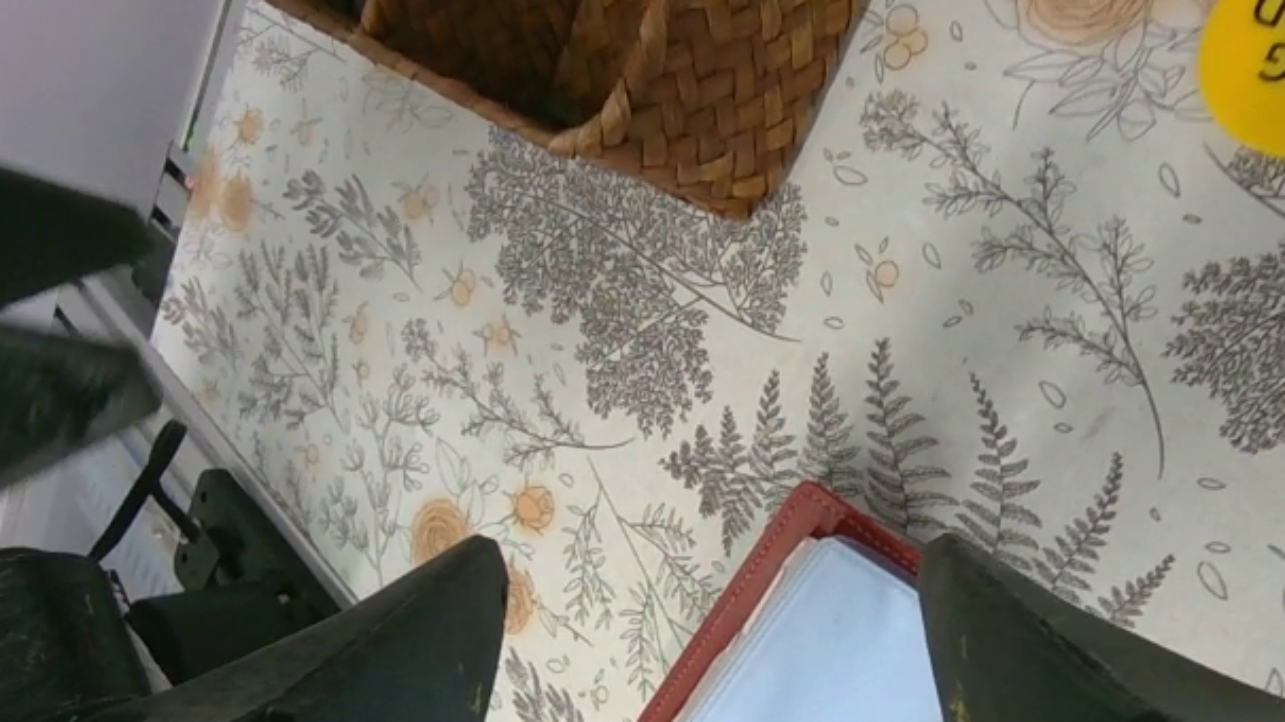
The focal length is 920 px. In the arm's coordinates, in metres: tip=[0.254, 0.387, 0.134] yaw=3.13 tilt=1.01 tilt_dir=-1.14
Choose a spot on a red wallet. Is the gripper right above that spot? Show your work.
Red wallet: pixel (816, 514)
Where the gripper would land: (972, 504)
Error right in the picture ≈ -0.036 m
Error up in the picture ≈ -0.002 m
Picture right, in the arm's axes = (cos(yaw), sin(yaw)) = (cos(3.13), sin(3.13)) = (-1.000, 0.012)
Picture up, in the arm's axes = (-sin(yaw), cos(yaw)) = (-0.012, -1.000)
Move = error right × picture right + error up × picture up = -0.036 × (-1.000, 0.012) + (-0.002) × (-0.012, -1.000) = (0.036, 0.002) m
New position = tip + move = (0.254, 0.387) + (0.036, 0.002) = (0.290, 0.389) m
Length of the move = √(0.036² + 0.002²) = 0.036 m
Lined up (within 0.02 m)? 0.036 ≥ 0.02, so no
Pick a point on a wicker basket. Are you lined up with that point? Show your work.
Wicker basket: pixel (691, 1)
Where the gripper would land: (972, 504)
Error right in the picture ≈ -0.040 m
Error up in the picture ≈ 0.121 m
Picture right, in the arm's axes = (cos(yaw), sin(yaw)) = (cos(3.13), sin(3.13)) = (-1.000, 0.012)
Picture up, in the arm's axes = (-sin(yaw), cos(yaw)) = (-0.012, -1.000)
Move = error right × picture right + error up × picture up = -0.040 × (-1.000, 0.012) + 0.121 × (-0.012, -1.000) = (0.039, -0.121) m
New position = tip + move = (0.254, 0.387) + (0.039, -0.121) = (0.293, 0.266) m
Length of the move = √(0.039² + (-0.121)²) = 0.127 m
Lined up (within 0.02 m)? 0.127 ≥ 0.02, so no
